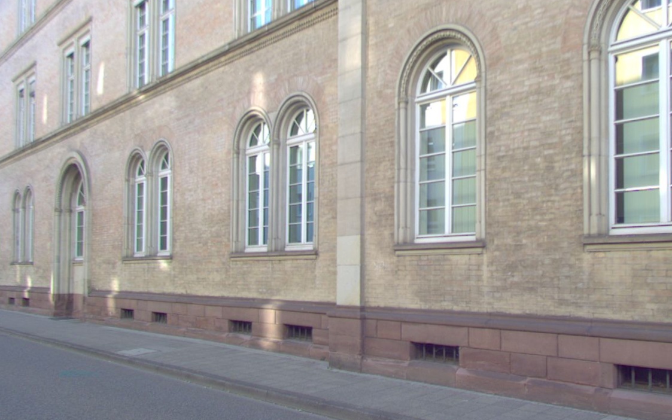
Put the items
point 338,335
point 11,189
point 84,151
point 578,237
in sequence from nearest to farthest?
point 578,237, point 338,335, point 84,151, point 11,189

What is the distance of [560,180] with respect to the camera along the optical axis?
6.52 m

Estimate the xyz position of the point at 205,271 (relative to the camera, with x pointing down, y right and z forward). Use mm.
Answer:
(1290, -2738, 12964)

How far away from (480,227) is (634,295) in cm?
261

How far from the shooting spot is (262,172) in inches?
473

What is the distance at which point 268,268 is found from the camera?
36.9 feet

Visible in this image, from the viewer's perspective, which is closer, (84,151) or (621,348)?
(621,348)

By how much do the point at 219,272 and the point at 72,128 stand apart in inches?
377

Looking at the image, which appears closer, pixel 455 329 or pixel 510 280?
pixel 510 280

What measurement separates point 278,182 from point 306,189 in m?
0.67

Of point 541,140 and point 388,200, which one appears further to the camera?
point 388,200

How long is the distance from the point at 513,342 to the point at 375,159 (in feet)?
11.1

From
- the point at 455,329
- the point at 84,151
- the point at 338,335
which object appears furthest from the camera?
the point at 84,151

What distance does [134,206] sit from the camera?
16.4m

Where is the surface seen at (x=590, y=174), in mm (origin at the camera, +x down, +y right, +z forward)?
(-376, 2743, 6247)

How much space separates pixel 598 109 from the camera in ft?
20.6

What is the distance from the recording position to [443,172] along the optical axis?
8723 mm

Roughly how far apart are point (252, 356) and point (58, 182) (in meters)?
12.7

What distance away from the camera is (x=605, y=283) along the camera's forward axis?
600 centimetres

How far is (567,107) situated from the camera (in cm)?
656

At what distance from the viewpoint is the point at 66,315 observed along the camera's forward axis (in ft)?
66.1

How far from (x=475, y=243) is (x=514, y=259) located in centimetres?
55

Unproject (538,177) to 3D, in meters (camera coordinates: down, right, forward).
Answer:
(-0.36, 2.35, 6.76)
